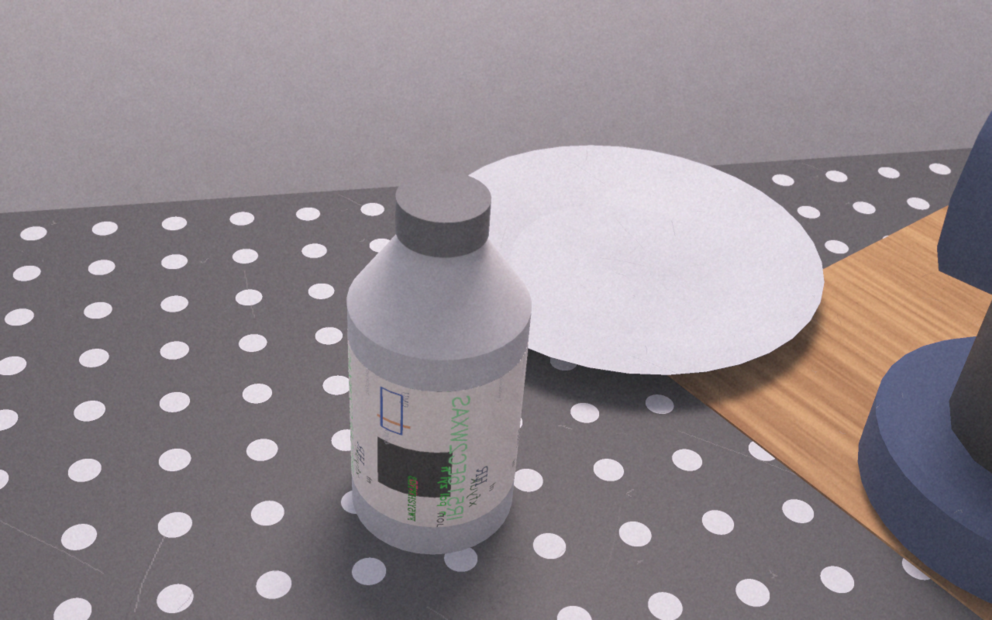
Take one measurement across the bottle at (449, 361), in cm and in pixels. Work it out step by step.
Physical size: about 6.0 cm
Edge pixels: (348, 364), (526, 360)
Apparent size = sqrt((526 - 348)^2 + (364 - 360)^2) = 178 px
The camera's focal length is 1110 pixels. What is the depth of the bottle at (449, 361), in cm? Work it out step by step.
Distance = focal length * physical size / apparent size = 1110 * 6.0 / 178 = 37.4 cm
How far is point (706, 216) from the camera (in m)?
0.58
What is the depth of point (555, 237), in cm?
56.3
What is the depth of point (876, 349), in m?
0.51
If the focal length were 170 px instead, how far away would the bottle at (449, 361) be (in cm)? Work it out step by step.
Distance = focal length * physical size / apparent size = 170 * 6.0 / 178 = 5.7 cm
